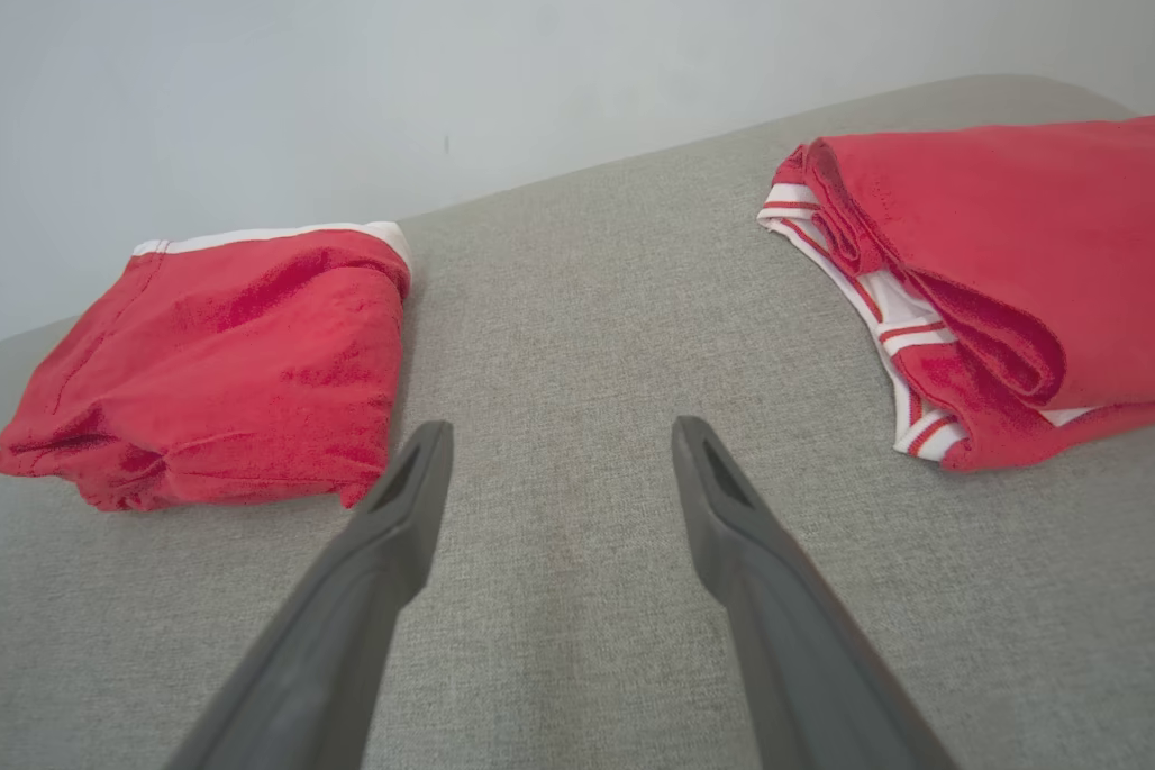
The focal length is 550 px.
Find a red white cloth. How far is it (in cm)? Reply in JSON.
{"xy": [210, 391], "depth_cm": 20.5}
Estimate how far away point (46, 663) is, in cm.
20.8
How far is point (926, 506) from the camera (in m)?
0.169
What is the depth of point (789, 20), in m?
0.476
